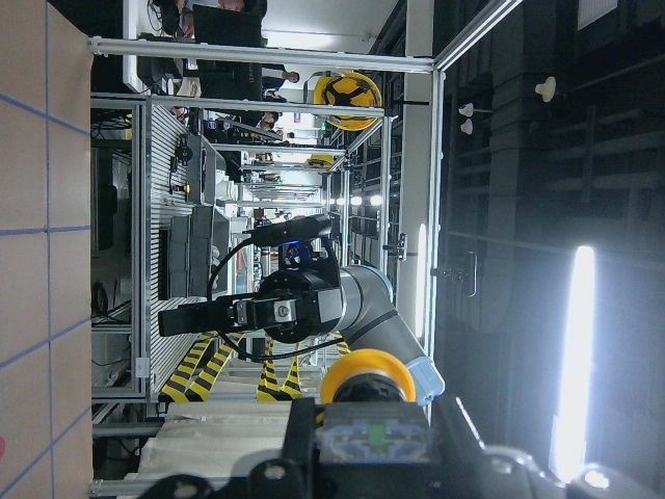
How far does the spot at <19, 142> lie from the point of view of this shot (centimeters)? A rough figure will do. 91 cm.
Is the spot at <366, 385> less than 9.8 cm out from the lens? No.
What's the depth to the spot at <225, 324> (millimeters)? 418 mm.
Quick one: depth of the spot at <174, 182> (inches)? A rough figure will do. 88 in.
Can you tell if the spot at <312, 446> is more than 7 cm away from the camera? Yes.
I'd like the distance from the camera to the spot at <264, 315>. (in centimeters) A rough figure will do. 40 cm.
